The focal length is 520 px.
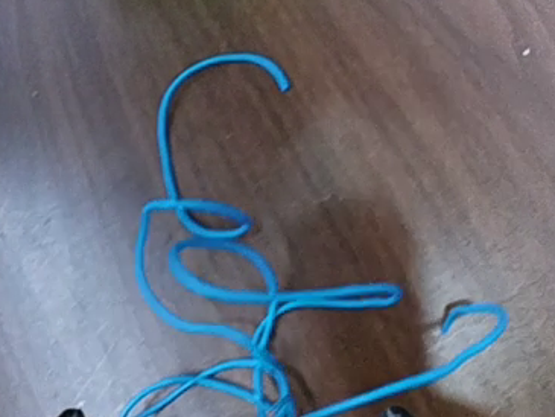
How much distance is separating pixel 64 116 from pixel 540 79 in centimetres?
18.0

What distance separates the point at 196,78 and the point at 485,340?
133 millimetres

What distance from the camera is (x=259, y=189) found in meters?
0.17

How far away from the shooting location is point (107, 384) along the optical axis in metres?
0.17

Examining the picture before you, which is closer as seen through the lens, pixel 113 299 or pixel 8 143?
pixel 113 299

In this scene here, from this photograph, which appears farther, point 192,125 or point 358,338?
point 192,125

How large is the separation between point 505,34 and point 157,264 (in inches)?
5.71

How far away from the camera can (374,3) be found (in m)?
0.17

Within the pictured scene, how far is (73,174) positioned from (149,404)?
9.0 cm

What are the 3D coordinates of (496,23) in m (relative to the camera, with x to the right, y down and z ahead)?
(0.079, -0.063, 0.163)

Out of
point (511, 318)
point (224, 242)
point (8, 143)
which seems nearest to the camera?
point (511, 318)

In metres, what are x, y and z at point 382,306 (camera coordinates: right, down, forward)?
(0.032, 0.030, 0.155)

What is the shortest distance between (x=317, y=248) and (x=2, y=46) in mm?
174

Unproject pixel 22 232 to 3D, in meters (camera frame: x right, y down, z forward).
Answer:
(-0.101, 0.011, 0.187)

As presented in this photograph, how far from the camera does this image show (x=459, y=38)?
0.542 ft

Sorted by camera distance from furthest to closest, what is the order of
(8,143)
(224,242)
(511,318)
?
(8,143), (224,242), (511,318)

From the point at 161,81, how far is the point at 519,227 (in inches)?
5.34

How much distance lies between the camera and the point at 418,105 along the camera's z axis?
16.4cm

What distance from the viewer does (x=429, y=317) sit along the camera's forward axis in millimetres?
151

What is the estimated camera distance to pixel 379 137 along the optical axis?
0.17m

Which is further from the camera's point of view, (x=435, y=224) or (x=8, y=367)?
(x=8, y=367)

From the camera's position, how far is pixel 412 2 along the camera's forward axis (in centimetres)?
17.1

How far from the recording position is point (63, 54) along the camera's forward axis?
201 millimetres
